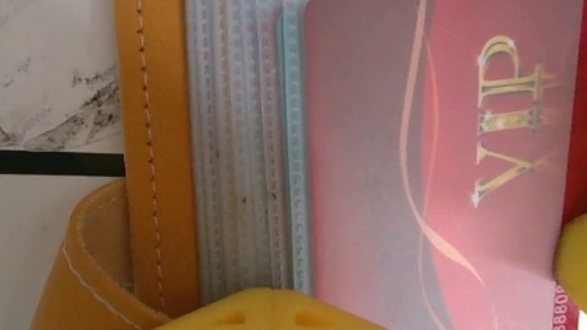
To back away from the card holder near (148, 57), should the gripper move toward the right or left side of the image?
right
If each half of the frame held a separate inventory, which half's inventory, left or right, would be missing the card holder near (148, 57)?
right
